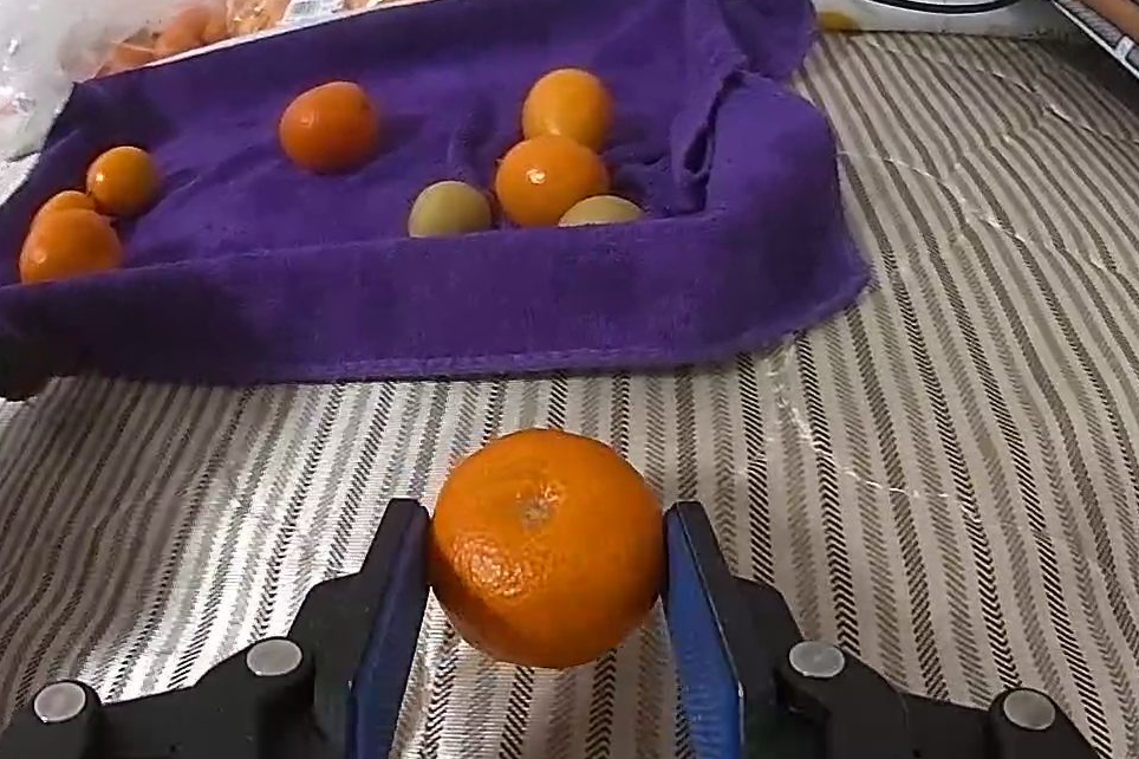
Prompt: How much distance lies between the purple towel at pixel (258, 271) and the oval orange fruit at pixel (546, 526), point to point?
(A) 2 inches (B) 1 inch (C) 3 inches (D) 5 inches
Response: D

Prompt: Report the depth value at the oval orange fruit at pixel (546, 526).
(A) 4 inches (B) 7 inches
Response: A

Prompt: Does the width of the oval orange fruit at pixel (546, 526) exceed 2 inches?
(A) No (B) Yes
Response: A

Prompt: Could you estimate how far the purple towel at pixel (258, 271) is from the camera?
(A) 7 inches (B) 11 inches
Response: A

